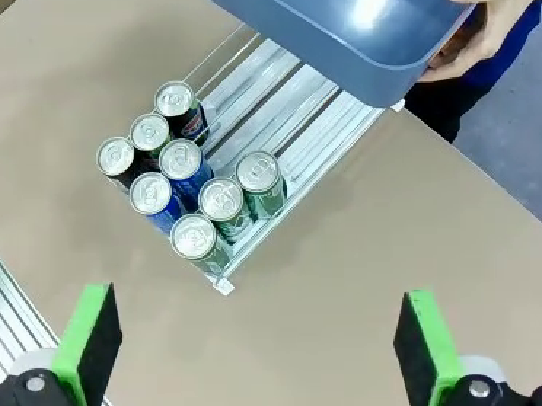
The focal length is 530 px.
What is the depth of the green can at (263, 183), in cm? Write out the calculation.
Real size ≈ 4.6 cm
Edge pixels: (245, 191), (283, 176)
Apparent size = √((283 − 245)² + (191 − 176)²) = 41 px
Depth = focal length × real size ÷ apparent size = 530 × 4.6 ÷ 41 = 59.5 cm
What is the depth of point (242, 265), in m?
0.71
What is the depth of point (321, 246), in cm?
70.2
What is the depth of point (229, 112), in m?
0.79
